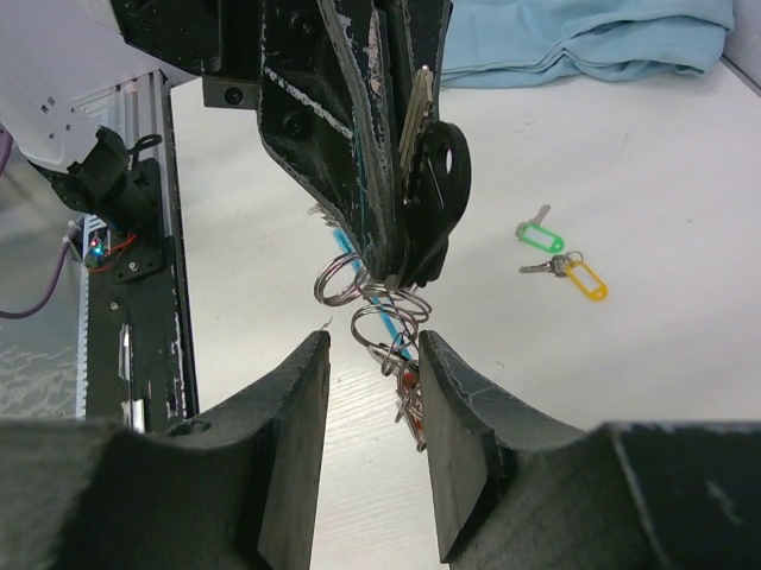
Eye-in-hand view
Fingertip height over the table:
0.306 m
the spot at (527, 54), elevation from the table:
0.027 m
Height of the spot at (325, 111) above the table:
0.352 m
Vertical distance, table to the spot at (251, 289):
0.000 m
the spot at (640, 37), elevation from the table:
0.050 m
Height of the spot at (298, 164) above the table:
0.342 m
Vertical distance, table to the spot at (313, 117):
0.349 m
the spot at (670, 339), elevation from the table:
0.000 m
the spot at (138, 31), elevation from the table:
0.322 m
